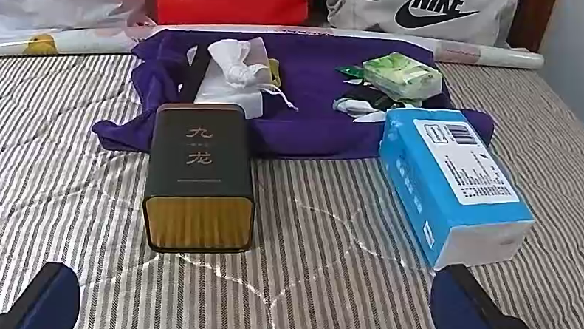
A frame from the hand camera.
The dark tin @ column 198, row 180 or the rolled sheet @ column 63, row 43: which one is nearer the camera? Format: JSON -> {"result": "dark tin"}
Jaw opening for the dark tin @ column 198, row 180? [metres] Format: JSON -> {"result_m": 0.078}
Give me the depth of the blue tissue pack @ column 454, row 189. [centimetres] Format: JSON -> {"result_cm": 33.9}
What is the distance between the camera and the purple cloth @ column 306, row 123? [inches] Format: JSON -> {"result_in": 17.2}
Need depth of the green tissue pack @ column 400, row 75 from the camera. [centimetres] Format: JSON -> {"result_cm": 45.7}
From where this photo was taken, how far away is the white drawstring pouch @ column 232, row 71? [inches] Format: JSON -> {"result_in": 17.8}
